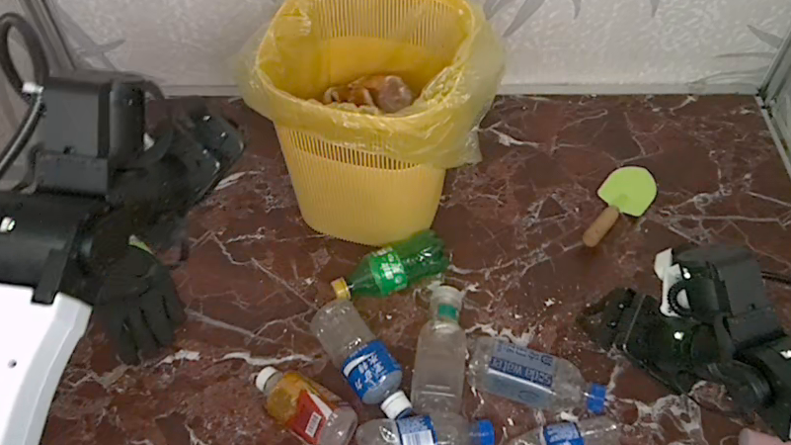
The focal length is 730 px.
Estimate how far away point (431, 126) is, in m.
0.82
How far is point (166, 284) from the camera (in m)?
1.00
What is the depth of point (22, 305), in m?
0.42
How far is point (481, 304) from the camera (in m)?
0.99
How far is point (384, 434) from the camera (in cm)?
81.8
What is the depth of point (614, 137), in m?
1.19
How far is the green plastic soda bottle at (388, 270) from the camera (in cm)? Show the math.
Actual size ~ 16.9 cm
Endpoints: (330, 292), (447, 248)
Apparent size = sqrt((447 - 330)**2 + (292 - 248)**2) = 125 px
Distance from the camera = focal length * actual size / apparent size = 730 * 16.9 / 125 = 98.7 cm
